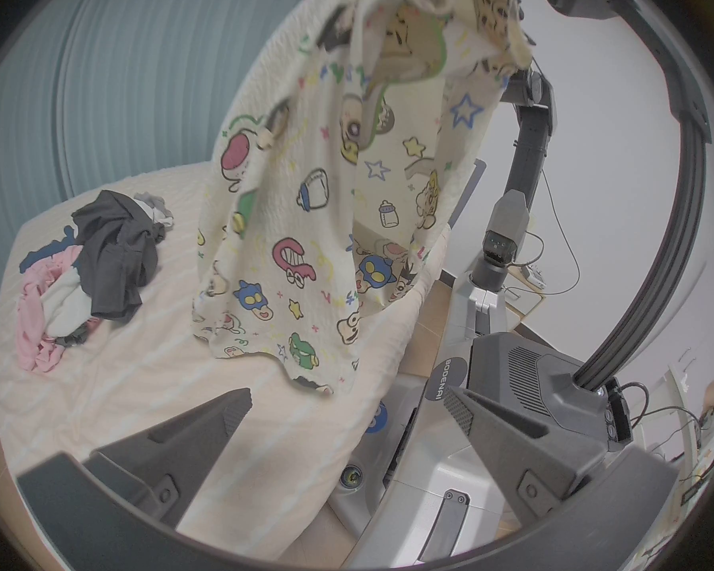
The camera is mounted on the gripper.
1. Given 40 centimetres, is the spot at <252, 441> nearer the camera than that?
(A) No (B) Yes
(B)
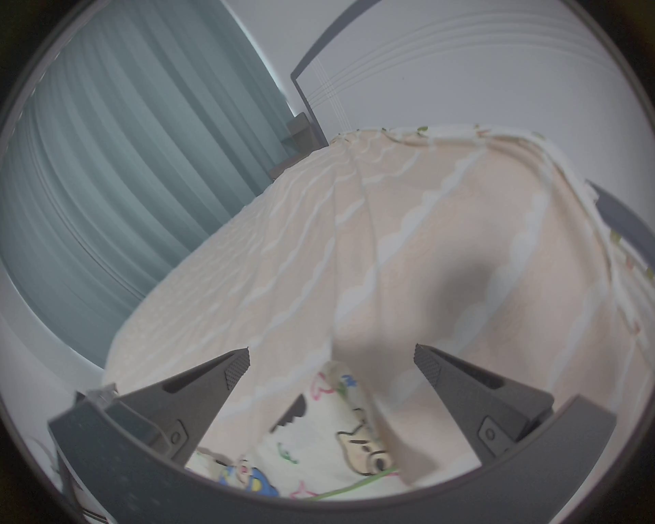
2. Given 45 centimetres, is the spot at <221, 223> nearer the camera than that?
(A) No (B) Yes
(A)
